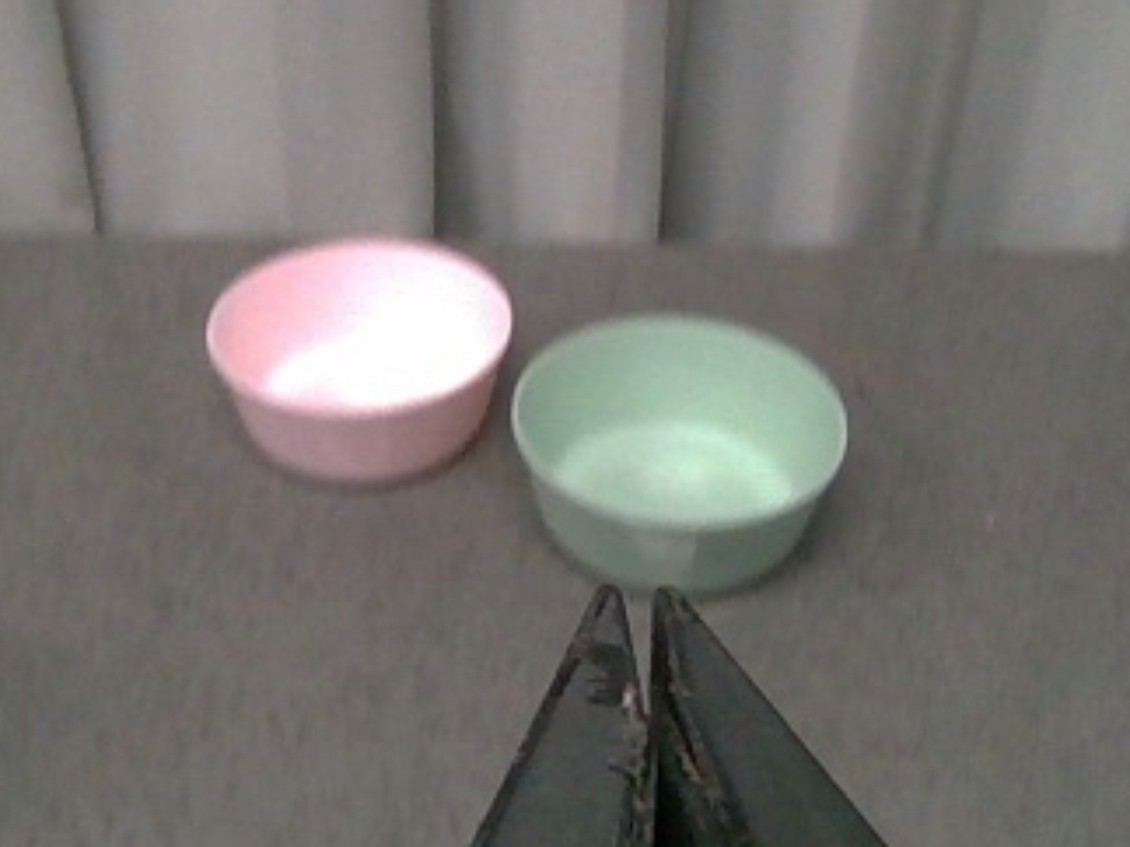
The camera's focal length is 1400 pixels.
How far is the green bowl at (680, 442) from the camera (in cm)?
50.2
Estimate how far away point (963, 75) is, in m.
0.699
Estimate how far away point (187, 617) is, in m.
0.476
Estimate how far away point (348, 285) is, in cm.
59.9
